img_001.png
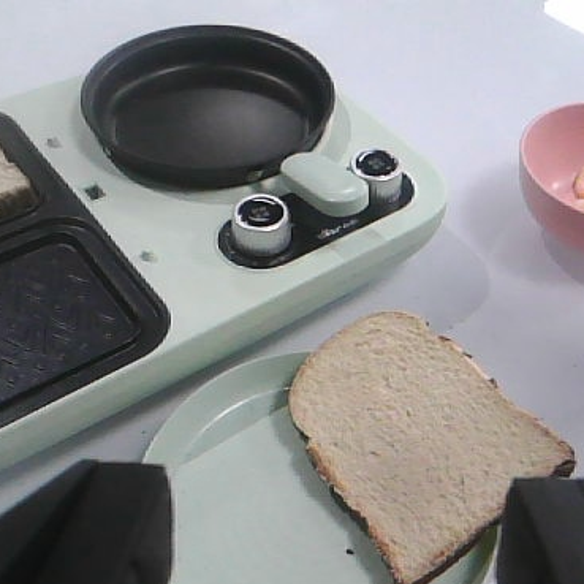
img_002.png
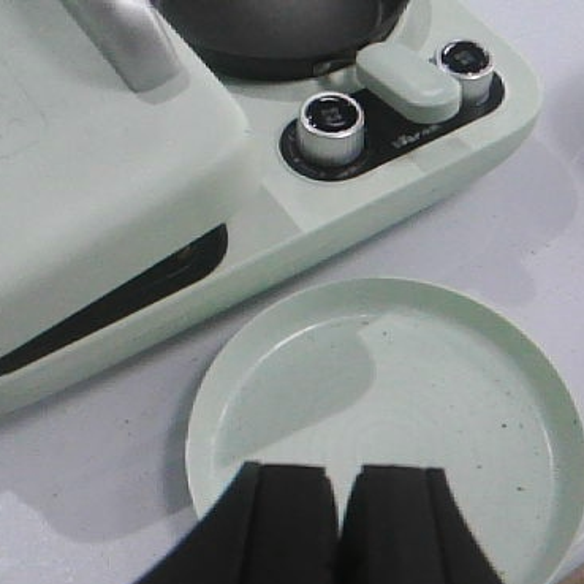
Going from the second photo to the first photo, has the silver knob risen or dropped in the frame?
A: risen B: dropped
B
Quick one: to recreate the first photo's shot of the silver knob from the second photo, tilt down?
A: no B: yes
A
